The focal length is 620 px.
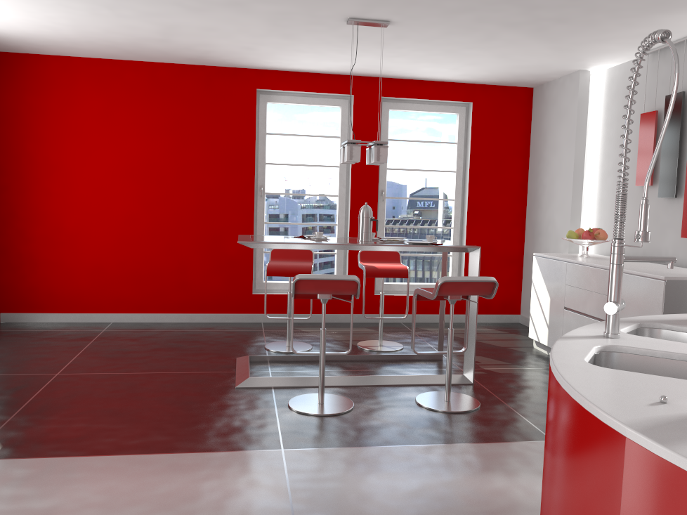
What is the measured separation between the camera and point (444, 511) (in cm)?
261

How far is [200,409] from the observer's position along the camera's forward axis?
3.79 meters

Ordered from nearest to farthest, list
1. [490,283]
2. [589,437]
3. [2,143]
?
[589,437] < [490,283] < [2,143]

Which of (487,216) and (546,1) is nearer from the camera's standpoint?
(546,1)

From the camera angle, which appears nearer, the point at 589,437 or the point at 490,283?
the point at 589,437

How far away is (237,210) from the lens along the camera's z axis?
6407 mm

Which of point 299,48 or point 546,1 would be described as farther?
point 299,48

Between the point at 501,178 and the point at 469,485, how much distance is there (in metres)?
4.54

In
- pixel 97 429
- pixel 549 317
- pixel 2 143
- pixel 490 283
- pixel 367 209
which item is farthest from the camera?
pixel 2 143

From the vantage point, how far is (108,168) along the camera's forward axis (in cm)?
617

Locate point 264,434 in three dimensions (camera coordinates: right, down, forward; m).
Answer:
(-0.43, 0.97, 3.41)

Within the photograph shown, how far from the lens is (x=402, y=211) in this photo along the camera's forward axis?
22.3 feet

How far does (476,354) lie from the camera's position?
17.8 ft

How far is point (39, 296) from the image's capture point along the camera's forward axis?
618 centimetres

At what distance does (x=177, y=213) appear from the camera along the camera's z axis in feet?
20.7

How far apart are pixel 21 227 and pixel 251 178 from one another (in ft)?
7.49

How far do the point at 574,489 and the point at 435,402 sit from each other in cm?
269

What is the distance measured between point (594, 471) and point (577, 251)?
5.09 metres

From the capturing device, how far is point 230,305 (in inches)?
255

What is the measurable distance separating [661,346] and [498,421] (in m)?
2.01

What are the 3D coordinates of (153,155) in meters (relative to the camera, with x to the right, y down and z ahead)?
(-1.90, -1.02, 6.22)

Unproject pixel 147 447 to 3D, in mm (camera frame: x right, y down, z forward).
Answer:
(-1001, 971, 3193)

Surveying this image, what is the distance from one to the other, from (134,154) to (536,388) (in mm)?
4337
